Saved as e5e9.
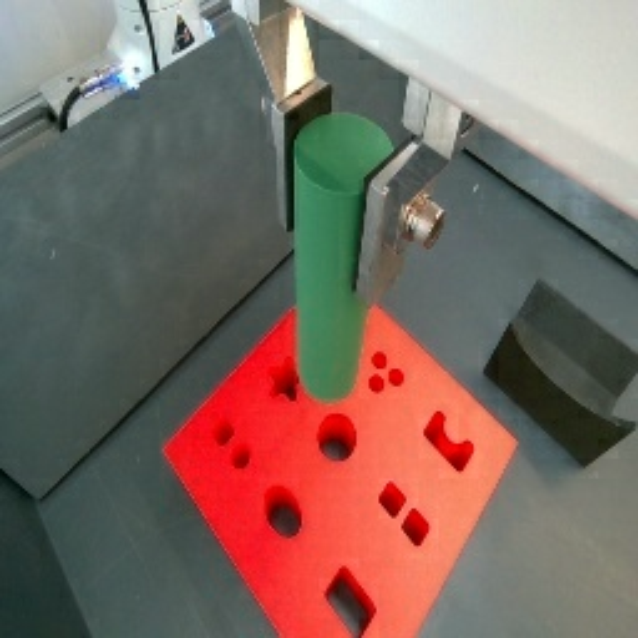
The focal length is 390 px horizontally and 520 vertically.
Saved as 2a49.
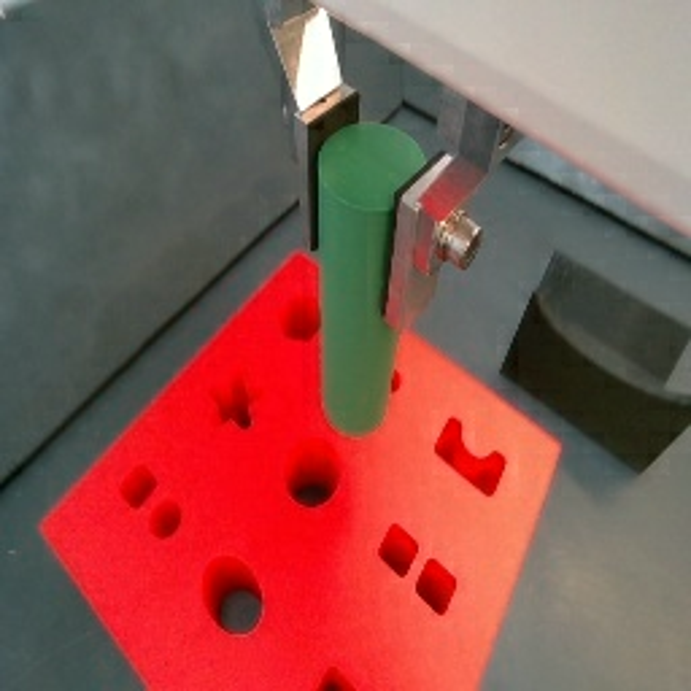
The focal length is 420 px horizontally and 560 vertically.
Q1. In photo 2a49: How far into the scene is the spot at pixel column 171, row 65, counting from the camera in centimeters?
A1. 37.2

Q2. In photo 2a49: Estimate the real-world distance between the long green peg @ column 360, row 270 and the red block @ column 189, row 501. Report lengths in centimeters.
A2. 17.3

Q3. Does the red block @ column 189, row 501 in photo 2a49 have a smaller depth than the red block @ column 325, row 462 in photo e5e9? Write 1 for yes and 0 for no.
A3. 1

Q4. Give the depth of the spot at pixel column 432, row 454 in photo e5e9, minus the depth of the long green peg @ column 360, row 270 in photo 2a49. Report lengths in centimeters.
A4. 21.4

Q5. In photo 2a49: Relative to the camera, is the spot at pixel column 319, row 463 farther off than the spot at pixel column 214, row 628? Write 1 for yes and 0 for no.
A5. 1

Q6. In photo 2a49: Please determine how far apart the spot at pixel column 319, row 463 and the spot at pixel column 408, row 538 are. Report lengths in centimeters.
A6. 7.1

